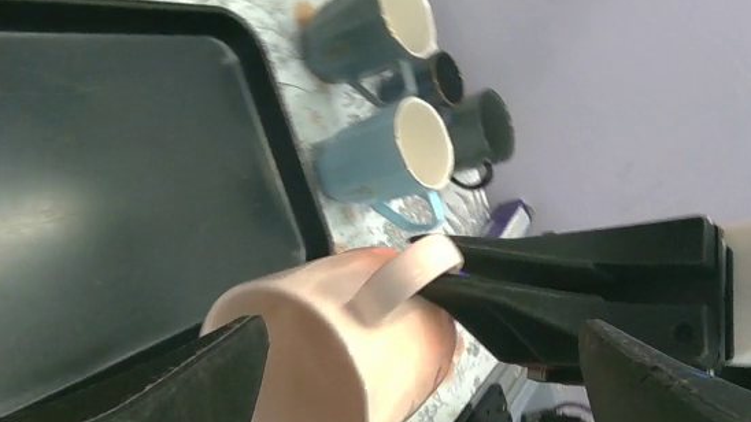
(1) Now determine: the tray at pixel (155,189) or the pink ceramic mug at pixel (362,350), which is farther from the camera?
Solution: tray
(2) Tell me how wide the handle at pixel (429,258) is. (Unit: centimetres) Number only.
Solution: 1.5
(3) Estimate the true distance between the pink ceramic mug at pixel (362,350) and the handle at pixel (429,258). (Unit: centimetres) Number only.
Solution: 4.2
